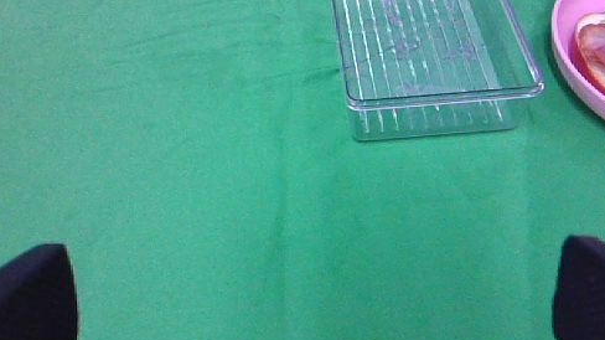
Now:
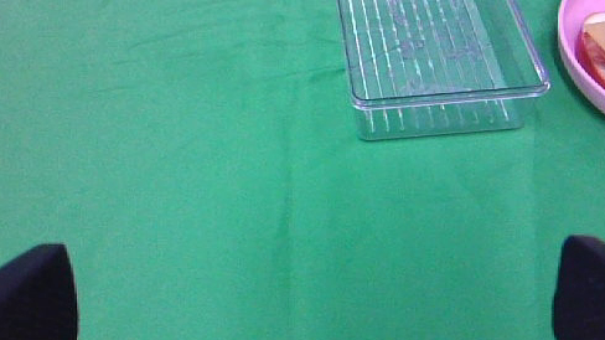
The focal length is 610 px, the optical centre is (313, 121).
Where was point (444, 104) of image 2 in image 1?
[438, 105]
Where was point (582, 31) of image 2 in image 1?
[575, 32]
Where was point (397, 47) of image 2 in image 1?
[392, 48]
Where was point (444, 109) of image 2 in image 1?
[438, 110]
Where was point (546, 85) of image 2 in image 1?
[539, 85]
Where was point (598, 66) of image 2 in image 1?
[591, 67]
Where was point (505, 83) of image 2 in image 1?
[499, 84]
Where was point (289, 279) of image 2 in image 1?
[284, 280]
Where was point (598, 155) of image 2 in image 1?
[591, 156]
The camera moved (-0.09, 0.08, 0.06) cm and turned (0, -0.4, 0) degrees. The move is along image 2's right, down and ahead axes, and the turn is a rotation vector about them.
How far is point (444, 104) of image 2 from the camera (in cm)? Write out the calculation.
Same point in image 1: (438, 105)
Lens distortion: small
Corrected for the turn = (438, 105) rotated by (0, 0.4, 0) degrees = (442, 105)
Parallax in x = 442 - 444 = -2 px, too small to triangulate
Depth ~ 41.5 cm
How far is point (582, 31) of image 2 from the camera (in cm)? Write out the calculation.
Same point in image 1: (575, 32)
Lens distortion: small
Corrected for the turn = (575, 32) rotated by (0, 0.4, 0) degrees = (580, 32)
Parallax in x = 580 - 582 = -2 px, too small to triangulate
Depth ~ 46.8 cm
